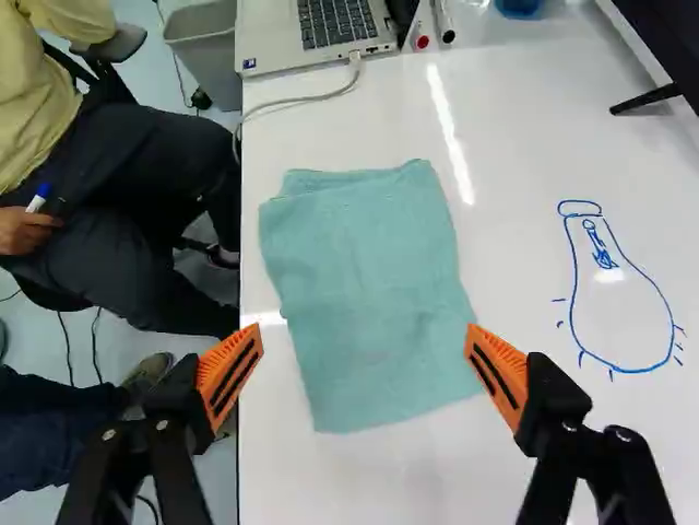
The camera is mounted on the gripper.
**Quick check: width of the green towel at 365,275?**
~6.6 in.

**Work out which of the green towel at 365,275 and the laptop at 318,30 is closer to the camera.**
The green towel.

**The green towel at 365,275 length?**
~9.6 in.

